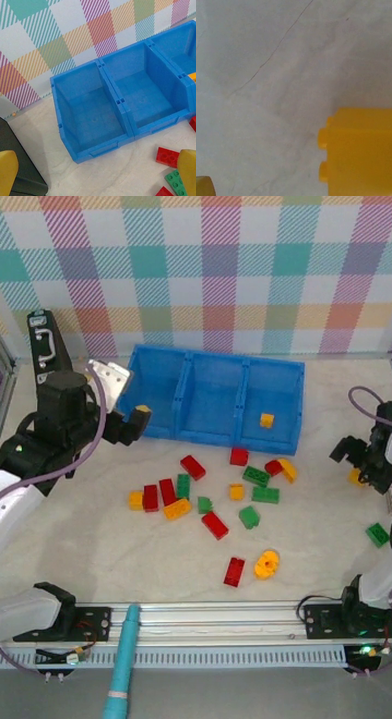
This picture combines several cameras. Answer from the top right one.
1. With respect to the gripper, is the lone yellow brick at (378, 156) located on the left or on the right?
From what I can see, right.
